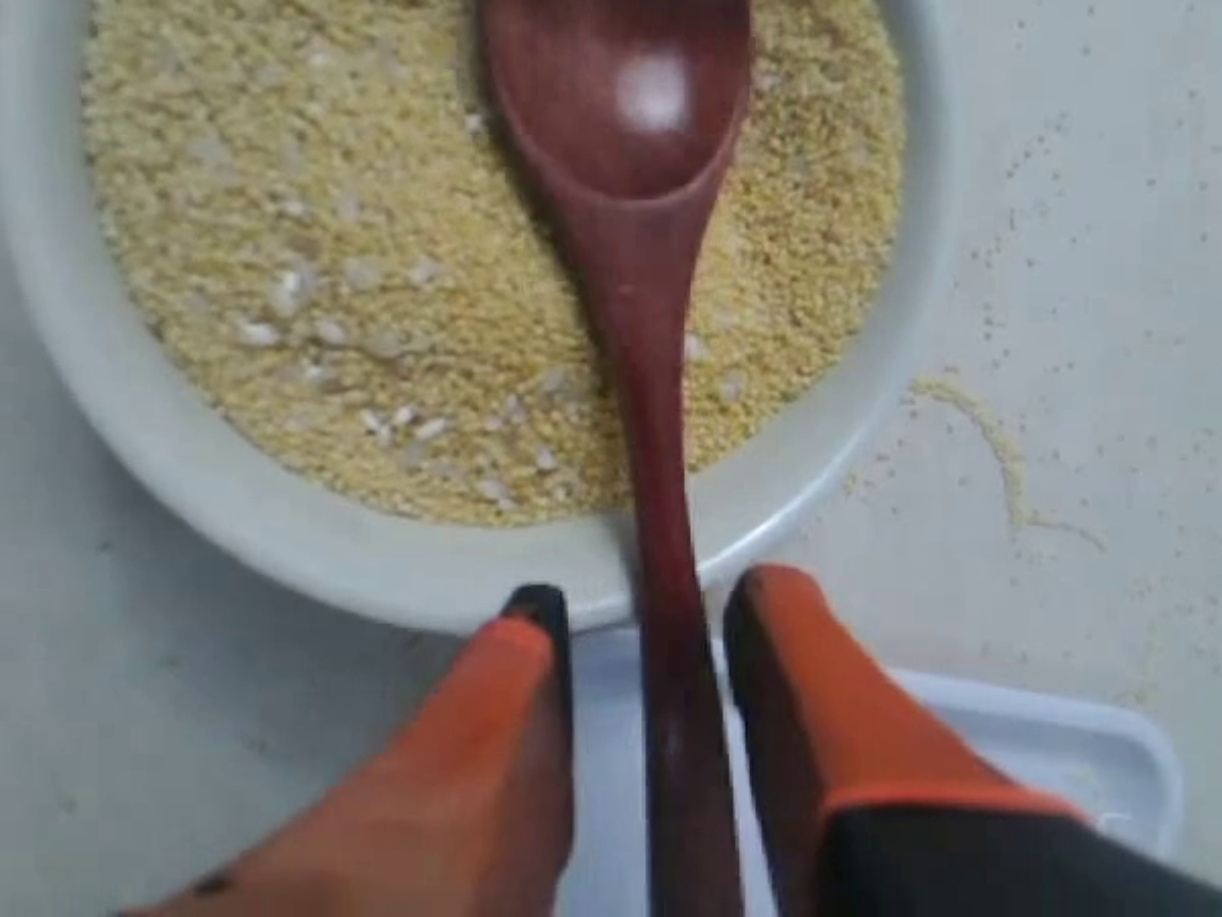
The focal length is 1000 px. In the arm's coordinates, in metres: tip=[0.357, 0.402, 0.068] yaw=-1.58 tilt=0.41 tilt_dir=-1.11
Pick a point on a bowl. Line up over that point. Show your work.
Bowl: at (404, 571)
Where the gripper would land: (623, 625)
Error right in the image ≈ -0.026 m
Error up in the image ≈ 0.006 m
Image right, in the arm's axes = (cos(yaw), sin(yaw)) = (cos(-1.58), sin(-1.58)) = (-0.009, -1.000)
Image up, in the arm's axes = (-sin(yaw), cos(yaw)) = (1.000, -0.009)
Move = error right × image right + error up × image up = -0.026 × (-0.009, -1.000) + 0.006 × (1.000, -0.009) = (0.006, 0.026) m
Target = tip + move = (0.357, 0.402) + (0.006, 0.026) = (0.363, 0.428) m
Distance to move = √(0.006² + 0.026²) = 0.027 m
Already lined up (within 0.02 m)? 0.027 ≥ 0.02, so no
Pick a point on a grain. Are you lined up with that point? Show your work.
Grain: at (332, 253)
Where the gripper would land: (623, 625)
Error right in the image ≈ -0.033 m
Error up in the image ≈ 0.048 m
Image right, in the arm's axes = (cos(yaw), sin(yaw)) = (cos(-1.58), sin(-1.58)) = (-0.009, -1.000)
Image up, in the arm's axes = (-sin(yaw), cos(yaw)) = (1.000, -0.009)
Move = error right × image right + error up × image up = -0.033 × (-0.009, -1.000) + 0.048 × (1.000, -0.009) = (0.048, 0.033) m
Target = tip + move = (0.357, 0.402) + (0.048, 0.033) = (0.405, 0.435) m
Distance to move = √(0.048² + 0.033²) = 0.058 m
Lined up (within 0.02 m)? 0.058 ≥ 0.02, so no
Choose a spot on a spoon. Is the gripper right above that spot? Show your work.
Spoon: at (618, 39)
Where the gripper would land: (623, 625)
Error right in the image ≈ 0.004 m
Error up in the image ≈ 0.077 m
Image right, in the arm's axes = (cos(yaw), sin(yaw)) = (cos(-1.58), sin(-1.58)) = (-0.009, -1.000)
Image up, in the arm's axes = (-sin(yaw), cos(yaw)) = (1.000, -0.009)
Move = error right × image right + error up × image up = 0.004 × (-0.009, -1.000) + 0.077 × (1.000, -0.009) = (0.077, -0.005) m
Target = tip + move = (0.357, 0.402) + (0.077, -0.005) = (0.434, 0.397) m
Distance to move = √(0.077² + (-0.005)²) = 0.077 m
Lined up (within 0.02 m)? 0.077 ≥ 0.02, so no
